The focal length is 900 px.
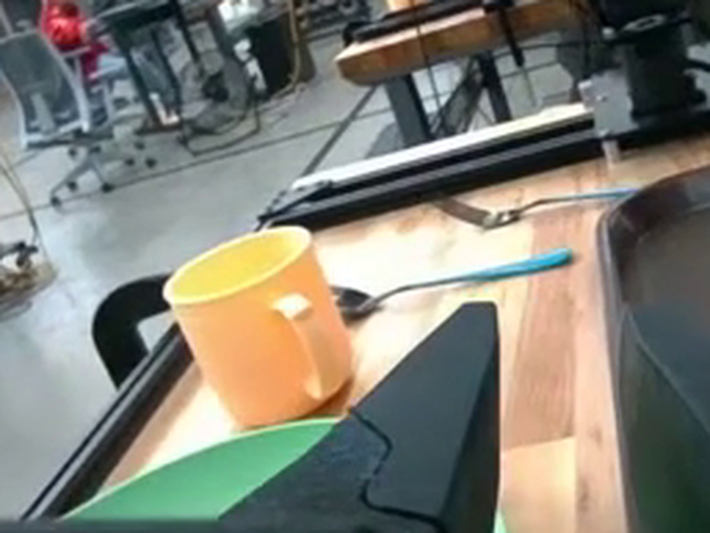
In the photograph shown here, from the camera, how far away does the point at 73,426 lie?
2806mm

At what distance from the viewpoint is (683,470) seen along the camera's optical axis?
8.2cm

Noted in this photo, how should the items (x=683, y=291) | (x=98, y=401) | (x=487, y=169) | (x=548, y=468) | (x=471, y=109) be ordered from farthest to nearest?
(x=98, y=401), (x=471, y=109), (x=487, y=169), (x=683, y=291), (x=548, y=468)

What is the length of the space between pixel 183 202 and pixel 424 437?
14.641 ft

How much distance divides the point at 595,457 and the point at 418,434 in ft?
1.125

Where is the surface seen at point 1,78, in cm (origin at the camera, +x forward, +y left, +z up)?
(546.1, 201.7, 110.0)

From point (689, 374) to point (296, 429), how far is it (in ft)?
1.191

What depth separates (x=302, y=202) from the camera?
0.859 meters

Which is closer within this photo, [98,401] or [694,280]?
[694,280]

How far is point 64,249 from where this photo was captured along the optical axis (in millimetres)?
4487

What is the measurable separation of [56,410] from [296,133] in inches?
92.49

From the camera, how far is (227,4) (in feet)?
18.358

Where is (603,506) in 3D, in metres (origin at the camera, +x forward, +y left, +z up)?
(0.364, -0.102, -0.098)

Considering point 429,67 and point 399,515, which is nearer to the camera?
point 399,515

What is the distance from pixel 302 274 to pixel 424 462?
436mm

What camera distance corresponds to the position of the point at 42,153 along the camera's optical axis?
5.851 meters

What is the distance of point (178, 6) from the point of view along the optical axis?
5.318m

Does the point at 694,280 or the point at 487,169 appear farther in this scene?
the point at 487,169

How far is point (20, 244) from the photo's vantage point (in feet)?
14.736

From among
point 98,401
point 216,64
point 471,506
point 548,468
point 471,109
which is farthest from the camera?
point 216,64

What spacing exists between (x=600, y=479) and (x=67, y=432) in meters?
2.616

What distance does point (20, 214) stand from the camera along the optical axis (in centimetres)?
527.0

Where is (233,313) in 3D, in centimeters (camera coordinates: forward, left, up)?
(49.6, 6.2, -2.4)
